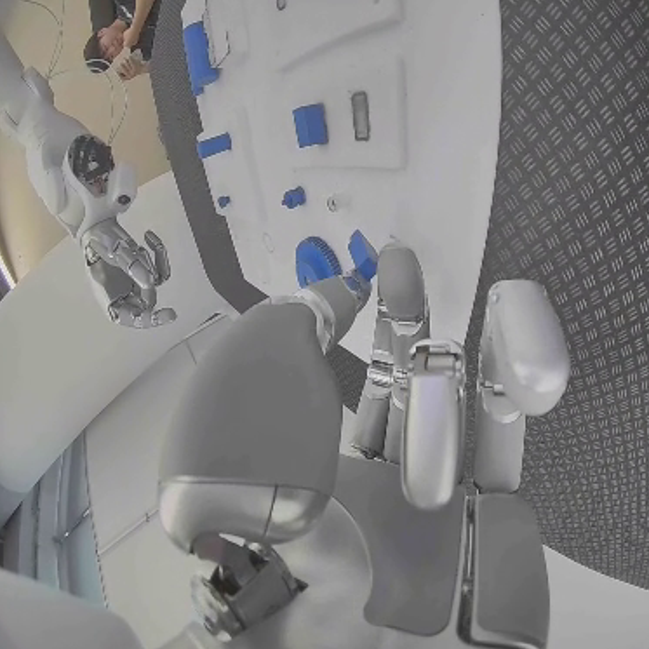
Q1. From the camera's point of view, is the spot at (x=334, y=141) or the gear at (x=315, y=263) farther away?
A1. The gear at (x=315, y=263) is farther.

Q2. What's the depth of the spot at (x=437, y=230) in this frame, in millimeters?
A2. That's 125 millimeters.

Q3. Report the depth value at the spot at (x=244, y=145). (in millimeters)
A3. 211 millimeters, roughly.

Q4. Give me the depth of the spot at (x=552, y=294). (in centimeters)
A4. About 9.0 centimeters.

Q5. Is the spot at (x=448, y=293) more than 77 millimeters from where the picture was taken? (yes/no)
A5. yes

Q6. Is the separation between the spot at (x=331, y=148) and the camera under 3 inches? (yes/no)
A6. no

